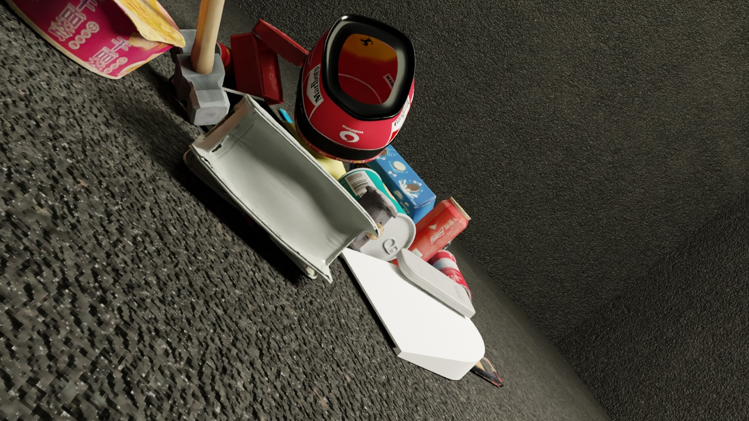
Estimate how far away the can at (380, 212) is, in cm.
92.6
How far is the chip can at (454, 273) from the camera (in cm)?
123.3
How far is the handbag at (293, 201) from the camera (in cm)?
57.5
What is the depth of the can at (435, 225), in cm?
100.0
